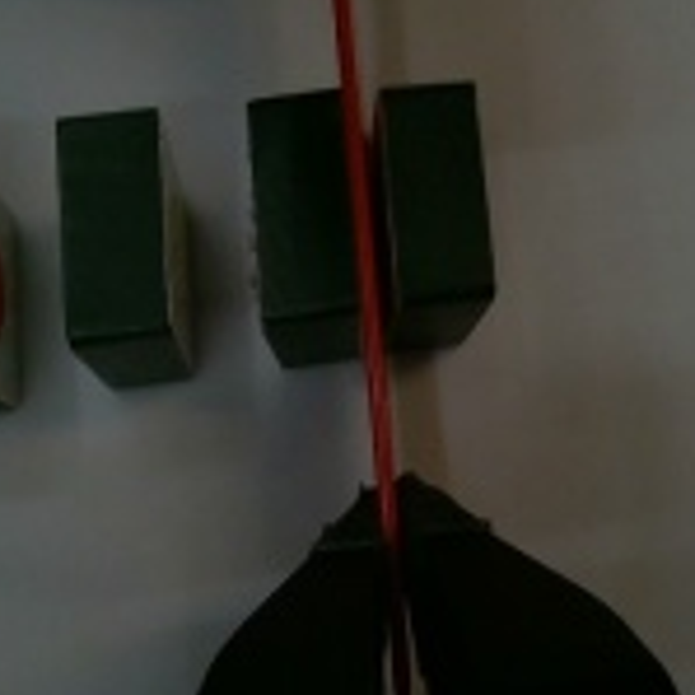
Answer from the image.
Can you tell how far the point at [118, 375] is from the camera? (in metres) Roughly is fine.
It's roughly 0.14 m from the lens.

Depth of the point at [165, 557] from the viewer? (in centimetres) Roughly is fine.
Around 15 cm.

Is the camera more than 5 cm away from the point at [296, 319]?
Yep.

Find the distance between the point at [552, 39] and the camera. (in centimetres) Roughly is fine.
17 cm.

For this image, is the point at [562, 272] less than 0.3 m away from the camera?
Yep.

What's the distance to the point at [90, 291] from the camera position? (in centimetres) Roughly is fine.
Somewhere near 12 cm.

